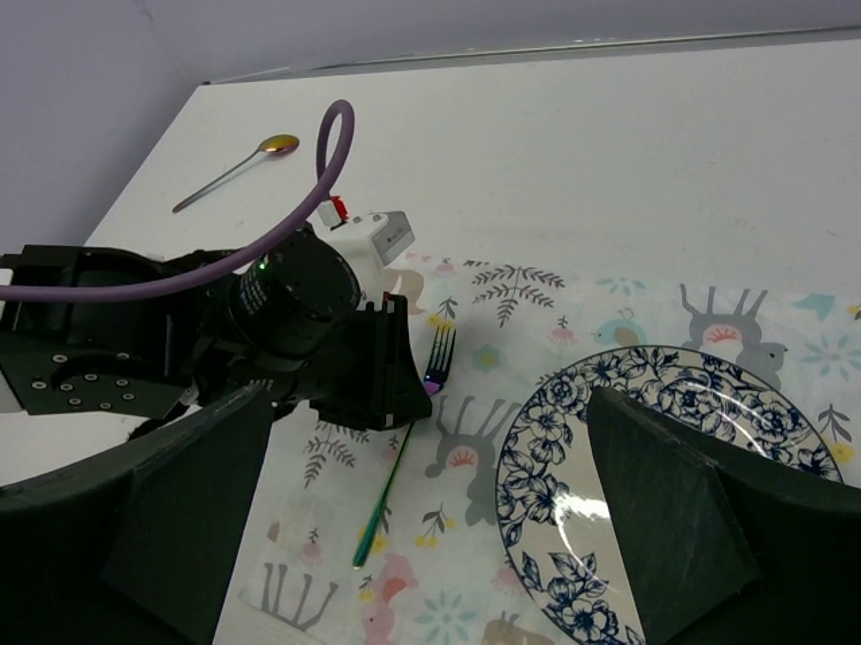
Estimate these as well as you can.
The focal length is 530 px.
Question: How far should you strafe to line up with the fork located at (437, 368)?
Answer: Right 0.9 centimeters

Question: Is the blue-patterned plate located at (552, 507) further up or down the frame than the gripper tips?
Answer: Down

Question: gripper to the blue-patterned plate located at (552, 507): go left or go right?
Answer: Right

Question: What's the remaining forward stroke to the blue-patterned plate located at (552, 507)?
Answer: Approximately 6.7 centimeters

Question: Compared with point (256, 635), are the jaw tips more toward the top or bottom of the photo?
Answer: Top

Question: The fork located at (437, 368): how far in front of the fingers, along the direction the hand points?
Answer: Approximately 19.6 centimeters

